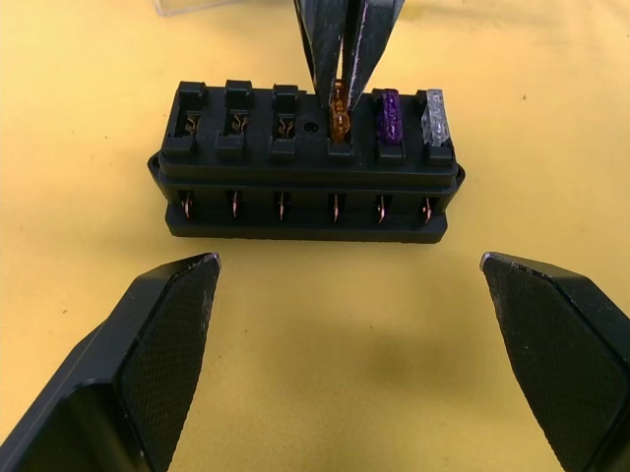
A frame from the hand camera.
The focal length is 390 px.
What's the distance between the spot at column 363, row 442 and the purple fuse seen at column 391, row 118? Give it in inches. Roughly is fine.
That's roughly 4 inches.

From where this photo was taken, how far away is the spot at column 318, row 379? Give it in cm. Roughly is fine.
I'd estimate 11 centimeters.

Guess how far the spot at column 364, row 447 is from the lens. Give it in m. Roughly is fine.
0.10 meters, roughly.

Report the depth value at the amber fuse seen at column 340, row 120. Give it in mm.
Around 114 millimeters.

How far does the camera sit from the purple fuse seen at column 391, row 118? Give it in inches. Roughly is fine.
About 4 inches.

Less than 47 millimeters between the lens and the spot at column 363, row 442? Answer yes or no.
no

